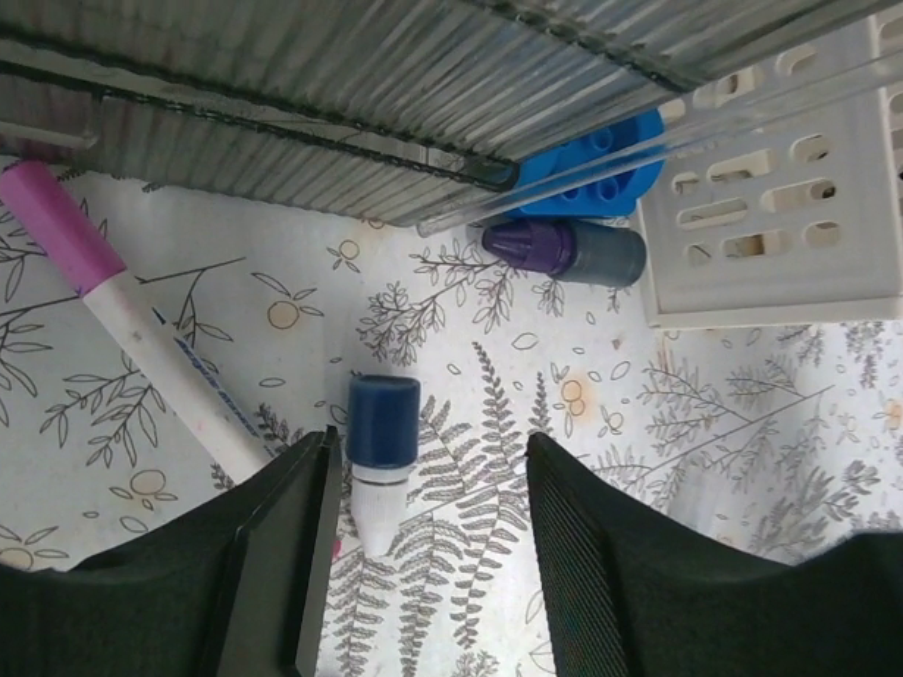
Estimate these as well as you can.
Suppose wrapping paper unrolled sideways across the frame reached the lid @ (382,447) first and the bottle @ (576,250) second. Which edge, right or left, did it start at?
left
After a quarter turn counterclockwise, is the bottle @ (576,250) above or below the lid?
above
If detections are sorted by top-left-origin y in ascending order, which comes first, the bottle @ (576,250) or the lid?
the bottle
